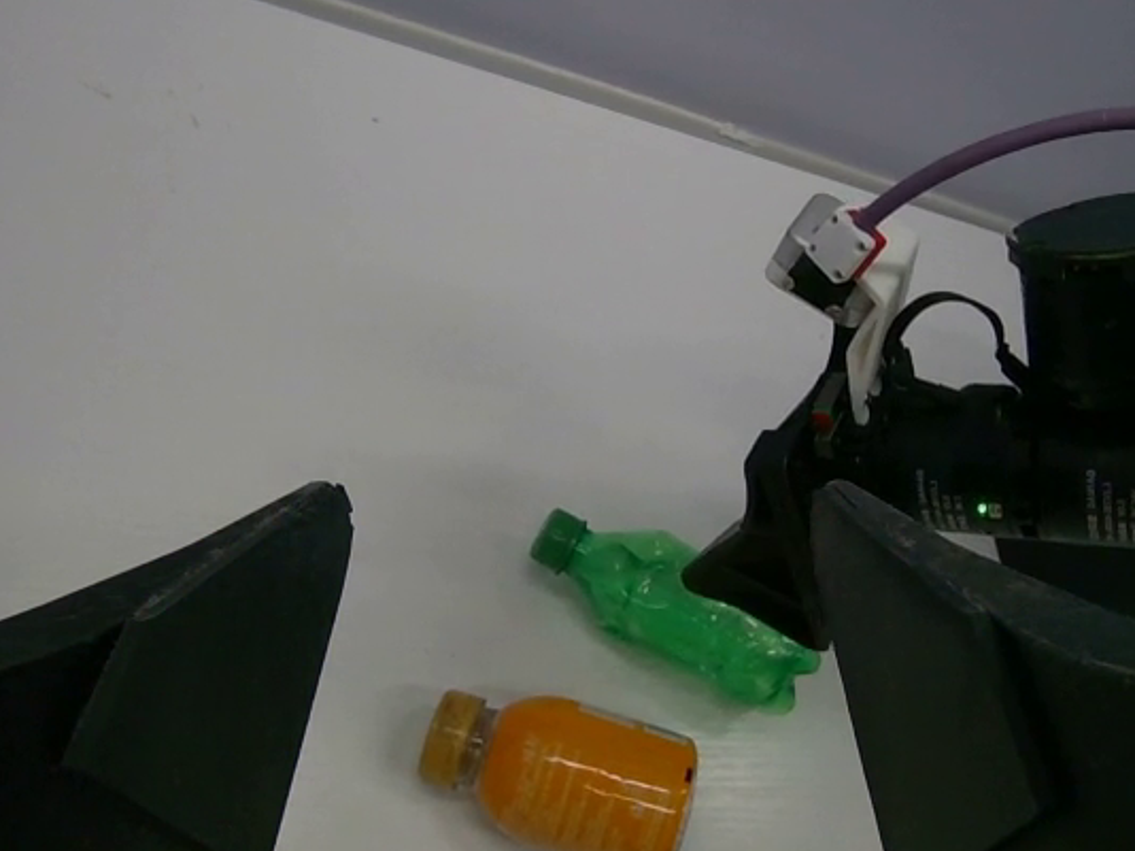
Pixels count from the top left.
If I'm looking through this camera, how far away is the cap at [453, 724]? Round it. 14 inches or so.
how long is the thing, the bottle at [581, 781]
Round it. Roughly 5 inches at its longest.
